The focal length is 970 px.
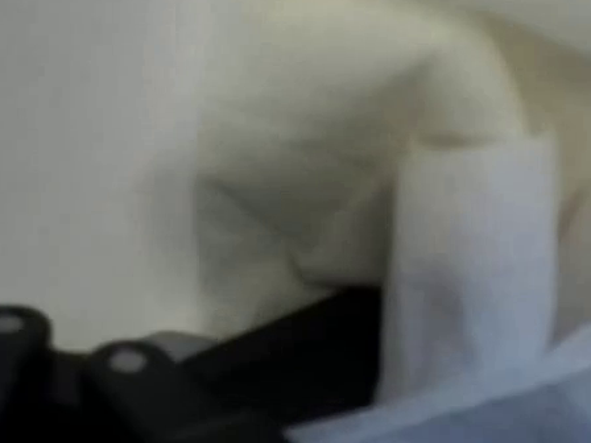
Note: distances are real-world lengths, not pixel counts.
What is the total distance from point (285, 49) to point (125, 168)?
0.113 ft

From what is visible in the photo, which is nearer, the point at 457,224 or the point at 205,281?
the point at 457,224

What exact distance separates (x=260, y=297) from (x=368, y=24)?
0.152ft

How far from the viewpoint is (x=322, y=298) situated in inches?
5.48

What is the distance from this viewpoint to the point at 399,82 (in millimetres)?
127

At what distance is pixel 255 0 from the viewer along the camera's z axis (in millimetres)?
126

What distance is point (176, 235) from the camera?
15.4cm

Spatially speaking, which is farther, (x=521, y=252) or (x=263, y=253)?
(x=263, y=253)

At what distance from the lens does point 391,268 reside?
0.13 metres

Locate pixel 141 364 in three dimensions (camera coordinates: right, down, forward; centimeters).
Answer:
(-1.9, 1.8, 11.8)

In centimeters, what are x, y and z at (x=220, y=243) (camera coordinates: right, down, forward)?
(-1.2, 0.3, 14.8)

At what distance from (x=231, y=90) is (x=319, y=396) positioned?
4.3 centimetres

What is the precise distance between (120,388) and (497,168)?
0.06 m

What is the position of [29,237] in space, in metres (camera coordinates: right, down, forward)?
(-0.043, 0.003, 0.154)

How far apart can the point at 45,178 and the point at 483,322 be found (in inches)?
2.71

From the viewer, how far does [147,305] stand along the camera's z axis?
162 mm

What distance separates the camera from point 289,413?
121 millimetres

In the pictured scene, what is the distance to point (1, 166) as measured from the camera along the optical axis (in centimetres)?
14.5

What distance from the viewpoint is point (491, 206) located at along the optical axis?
12.7 centimetres

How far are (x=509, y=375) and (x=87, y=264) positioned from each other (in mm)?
71
